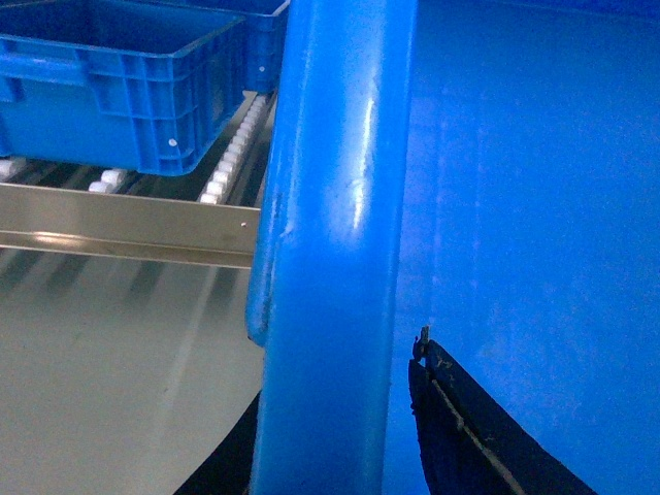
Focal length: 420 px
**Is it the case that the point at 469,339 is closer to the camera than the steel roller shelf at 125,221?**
Yes.

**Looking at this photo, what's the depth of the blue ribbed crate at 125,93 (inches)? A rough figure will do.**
Depth: 21in.

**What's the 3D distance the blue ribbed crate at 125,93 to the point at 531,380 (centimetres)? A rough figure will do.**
approx 58cm

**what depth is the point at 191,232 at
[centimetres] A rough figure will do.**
About 58cm.

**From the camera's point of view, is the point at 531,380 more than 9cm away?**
Yes.

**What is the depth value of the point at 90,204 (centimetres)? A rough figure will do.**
Roughly 54cm from the viewpoint.

